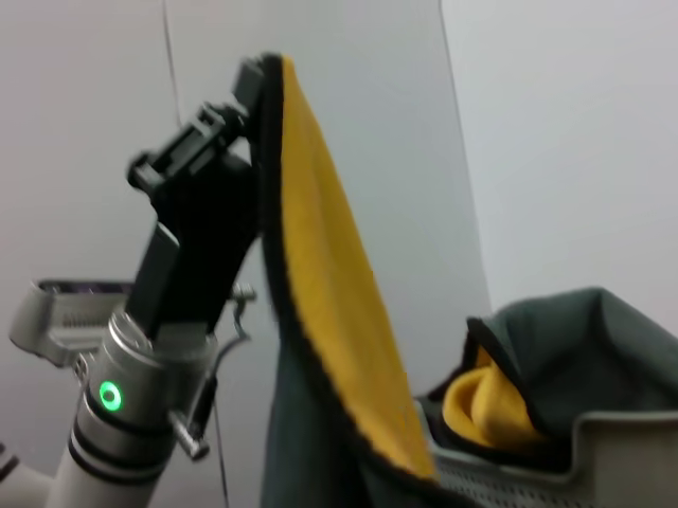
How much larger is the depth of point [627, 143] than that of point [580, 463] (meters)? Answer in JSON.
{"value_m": 0.318}

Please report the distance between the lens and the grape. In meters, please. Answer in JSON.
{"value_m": null}

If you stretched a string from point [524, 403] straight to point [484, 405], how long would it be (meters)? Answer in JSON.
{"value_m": 0.032}

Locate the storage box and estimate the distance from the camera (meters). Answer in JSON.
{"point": [593, 456], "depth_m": 0.349}

